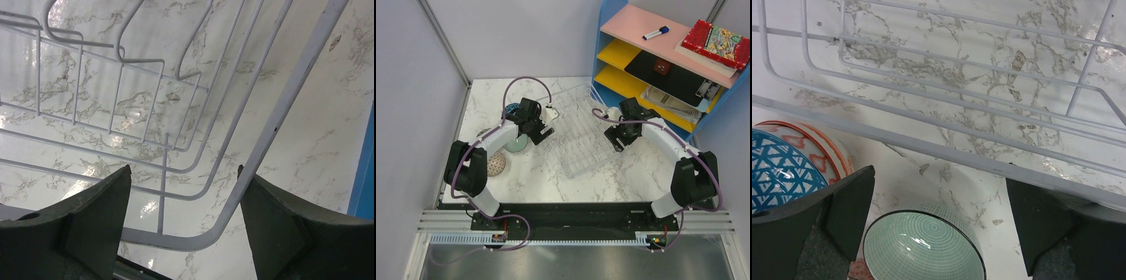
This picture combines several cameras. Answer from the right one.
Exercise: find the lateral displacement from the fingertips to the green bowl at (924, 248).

Looks like 1.7 cm to the left.

